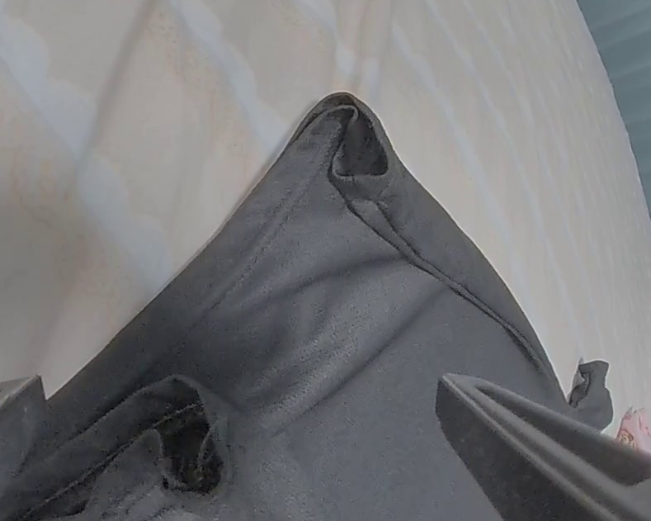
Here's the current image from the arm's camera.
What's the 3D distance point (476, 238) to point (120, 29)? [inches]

9.9 in

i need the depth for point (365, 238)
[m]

0.194 m

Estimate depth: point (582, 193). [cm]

54.9 cm

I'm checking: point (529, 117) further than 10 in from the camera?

Yes

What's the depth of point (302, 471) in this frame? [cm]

16.9 cm

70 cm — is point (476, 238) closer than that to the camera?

Yes

